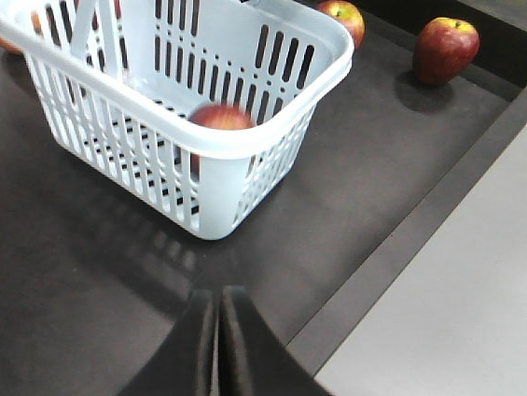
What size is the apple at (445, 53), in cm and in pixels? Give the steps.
Real span ~ 7.0 cm
Opposite edges: (422, 30), (462, 69)
Span in pixels = sqrt((462 - 422)**2 + (69 - 30)**2) = 56 px
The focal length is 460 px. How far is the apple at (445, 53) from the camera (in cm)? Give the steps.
Depth = focal length * real span / span in pixels = 460 * 7.0 / 56 = 57.5 cm
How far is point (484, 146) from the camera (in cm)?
45.7
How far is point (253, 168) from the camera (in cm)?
34.5
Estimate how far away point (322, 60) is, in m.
0.409
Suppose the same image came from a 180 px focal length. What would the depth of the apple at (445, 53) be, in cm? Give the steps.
Depth = focal length * real span / span in pixels = 180 * 7.0 / 56 = 22.5 cm
